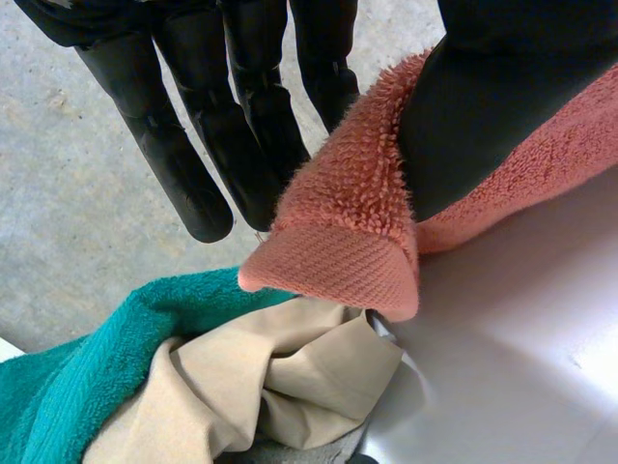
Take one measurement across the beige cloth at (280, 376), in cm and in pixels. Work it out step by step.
Actual size ~ 14.8 cm
Endpoints: (135, 396), (399, 360)
Size in the image = sqrt((399 - 135)**2 + (396 - 360)**2) = 266 px
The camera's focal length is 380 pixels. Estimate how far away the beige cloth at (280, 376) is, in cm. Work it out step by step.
Depth = focal length * actual size / size in the image = 380 * 14.8 / 266 = 21.1 cm
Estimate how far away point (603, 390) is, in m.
0.15
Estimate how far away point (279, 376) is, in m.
0.20
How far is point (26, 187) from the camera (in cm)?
54.8
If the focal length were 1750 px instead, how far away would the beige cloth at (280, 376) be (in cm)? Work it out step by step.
Depth = focal length * actual size / size in the image = 1750 * 14.8 / 266 = 97.4 cm
